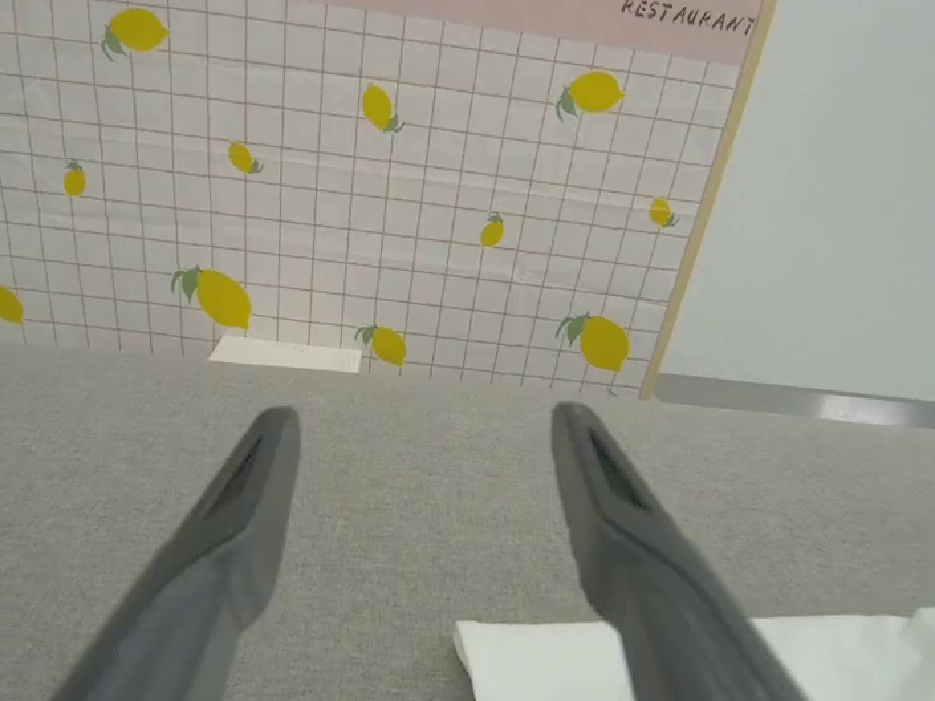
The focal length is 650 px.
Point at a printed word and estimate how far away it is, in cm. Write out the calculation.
Location: (645, 8)
Edge pixels: (622, 5), (752, 24)
Size in the image = √((752 − 622)² + (24 − 5)²) = 131 px
Actual size ≈ 17.0 cm
Depth = focal length × actual size / size in the image = 650 × 17.0 / 131 = 84.4 cm
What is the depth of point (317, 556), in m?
0.318
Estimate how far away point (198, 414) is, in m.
0.425
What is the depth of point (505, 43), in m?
0.825
